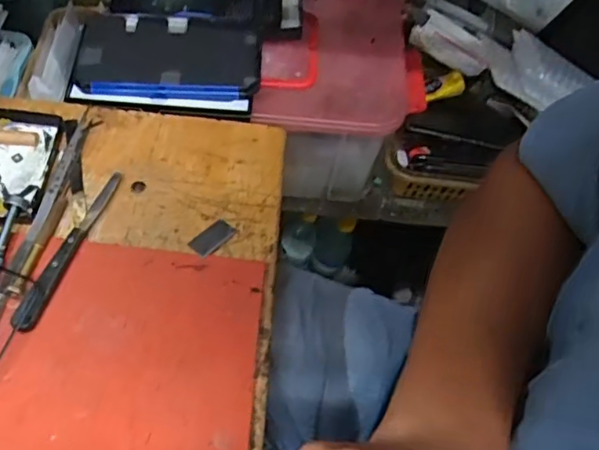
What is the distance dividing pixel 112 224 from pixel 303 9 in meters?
0.34

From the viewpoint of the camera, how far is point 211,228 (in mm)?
463

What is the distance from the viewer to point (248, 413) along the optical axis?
38.6 cm

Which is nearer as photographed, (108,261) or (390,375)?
(108,261)

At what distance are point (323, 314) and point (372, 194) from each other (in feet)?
0.72

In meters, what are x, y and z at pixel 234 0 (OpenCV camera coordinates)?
(-0.070, -0.236, 0.619)

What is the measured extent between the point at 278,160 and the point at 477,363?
9.87 inches

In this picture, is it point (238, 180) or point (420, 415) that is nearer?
point (420, 415)

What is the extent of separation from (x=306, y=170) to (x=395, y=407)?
1.286 ft

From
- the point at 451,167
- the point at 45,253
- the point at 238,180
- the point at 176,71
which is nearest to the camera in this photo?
the point at 45,253

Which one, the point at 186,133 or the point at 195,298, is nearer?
the point at 195,298

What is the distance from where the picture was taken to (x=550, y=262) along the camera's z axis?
359 millimetres

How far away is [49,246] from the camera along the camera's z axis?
1.402 ft

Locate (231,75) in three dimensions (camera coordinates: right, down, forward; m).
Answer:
(-0.065, -0.142, 0.559)

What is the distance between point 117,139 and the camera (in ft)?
1.63

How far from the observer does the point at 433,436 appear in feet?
0.97

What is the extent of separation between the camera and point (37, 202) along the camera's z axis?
0.44m

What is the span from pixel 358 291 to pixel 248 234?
178 mm

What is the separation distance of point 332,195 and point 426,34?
0.20m

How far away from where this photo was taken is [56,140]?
0.48 meters

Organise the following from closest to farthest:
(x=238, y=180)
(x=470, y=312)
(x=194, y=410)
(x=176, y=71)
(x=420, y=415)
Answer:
(x=420, y=415) → (x=470, y=312) → (x=194, y=410) → (x=238, y=180) → (x=176, y=71)

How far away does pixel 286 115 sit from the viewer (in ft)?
1.88

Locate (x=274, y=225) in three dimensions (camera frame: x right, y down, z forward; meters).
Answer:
(-0.021, 0.000, 0.471)
